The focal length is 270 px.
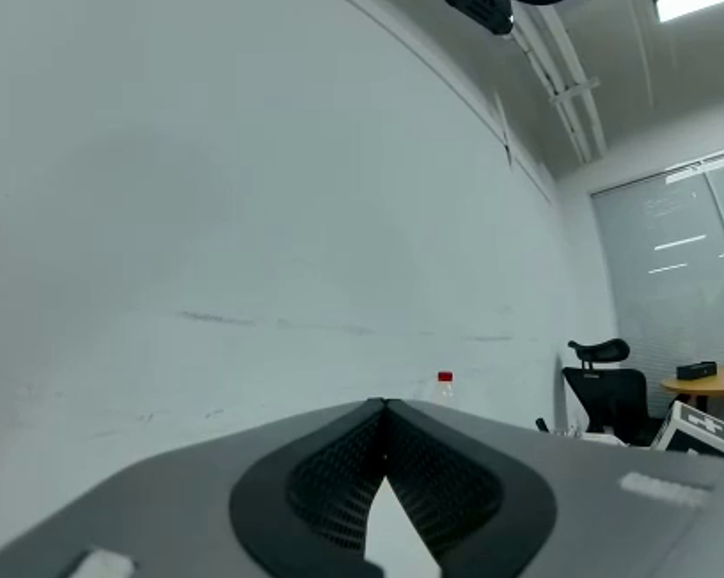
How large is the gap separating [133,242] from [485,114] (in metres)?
1.524

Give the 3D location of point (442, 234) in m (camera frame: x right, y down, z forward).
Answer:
(0.225, -0.151, 0.717)

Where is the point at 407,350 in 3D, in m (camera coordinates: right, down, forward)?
(0.097, 0.134, 0.568)

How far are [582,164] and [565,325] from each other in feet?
5.517

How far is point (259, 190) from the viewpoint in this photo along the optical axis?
16.40 inches

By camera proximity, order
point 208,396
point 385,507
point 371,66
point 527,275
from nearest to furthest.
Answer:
point 208,396, point 385,507, point 371,66, point 527,275

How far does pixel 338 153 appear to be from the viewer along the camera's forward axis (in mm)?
527

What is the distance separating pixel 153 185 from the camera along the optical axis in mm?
314

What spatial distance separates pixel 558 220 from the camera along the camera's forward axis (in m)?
1.822

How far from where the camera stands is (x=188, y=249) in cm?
34.2

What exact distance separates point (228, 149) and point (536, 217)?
64.11 inches

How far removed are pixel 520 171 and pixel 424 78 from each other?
895 mm

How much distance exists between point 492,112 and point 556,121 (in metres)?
1.604

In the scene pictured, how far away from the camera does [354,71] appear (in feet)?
1.955

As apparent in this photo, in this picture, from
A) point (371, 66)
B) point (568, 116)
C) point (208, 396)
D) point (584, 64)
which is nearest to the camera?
point (208, 396)

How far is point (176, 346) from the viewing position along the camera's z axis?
31.7 centimetres

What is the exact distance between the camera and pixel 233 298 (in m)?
0.373

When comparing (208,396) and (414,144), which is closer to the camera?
(208,396)

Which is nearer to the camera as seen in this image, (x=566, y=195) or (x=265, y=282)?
(x=265, y=282)

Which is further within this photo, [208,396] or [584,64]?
[584,64]

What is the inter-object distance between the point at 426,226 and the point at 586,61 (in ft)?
9.640

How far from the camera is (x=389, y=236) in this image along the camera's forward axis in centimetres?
58.6

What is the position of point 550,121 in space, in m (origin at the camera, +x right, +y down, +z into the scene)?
(2.001, -1.789, 2.162)
